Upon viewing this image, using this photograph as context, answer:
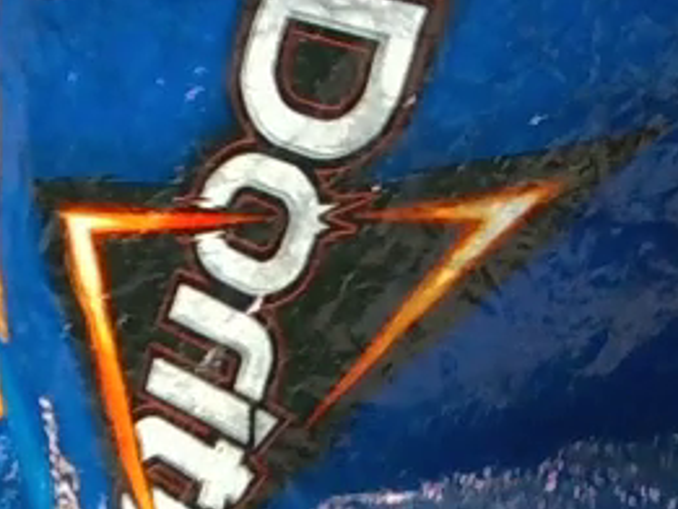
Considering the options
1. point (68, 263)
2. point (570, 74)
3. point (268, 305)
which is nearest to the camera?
point (570, 74)

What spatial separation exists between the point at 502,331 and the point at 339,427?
0.105 feet

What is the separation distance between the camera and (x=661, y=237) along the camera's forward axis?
5.61 inches

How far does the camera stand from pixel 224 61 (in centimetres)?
17.6

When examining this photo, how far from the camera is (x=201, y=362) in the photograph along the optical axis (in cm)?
17.8

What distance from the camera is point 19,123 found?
0.200 meters

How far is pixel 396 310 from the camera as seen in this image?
0.160m

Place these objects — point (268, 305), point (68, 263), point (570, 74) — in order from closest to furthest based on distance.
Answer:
point (570, 74) → point (268, 305) → point (68, 263)

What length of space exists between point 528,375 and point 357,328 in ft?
0.091

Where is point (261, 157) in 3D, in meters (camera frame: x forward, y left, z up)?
(0.171, 0.013, 0.016)

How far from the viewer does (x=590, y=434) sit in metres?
0.151

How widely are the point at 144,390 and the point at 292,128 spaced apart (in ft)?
0.182

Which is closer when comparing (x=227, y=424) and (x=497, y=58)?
(x=497, y=58)

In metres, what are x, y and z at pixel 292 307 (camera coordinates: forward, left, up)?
(0.168, 0.008, -0.009)

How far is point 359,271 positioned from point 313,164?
1.9 centimetres

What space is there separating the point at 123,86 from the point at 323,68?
42mm

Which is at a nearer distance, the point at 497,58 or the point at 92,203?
the point at 497,58

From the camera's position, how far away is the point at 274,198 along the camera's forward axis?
0.170 m

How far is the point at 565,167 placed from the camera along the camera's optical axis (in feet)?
0.481

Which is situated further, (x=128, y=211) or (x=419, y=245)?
(x=128, y=211)

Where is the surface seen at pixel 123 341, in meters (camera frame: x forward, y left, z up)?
(0.187, 0.040, -0.016)

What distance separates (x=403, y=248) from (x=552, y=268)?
2.2cm

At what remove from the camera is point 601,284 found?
0.481ft
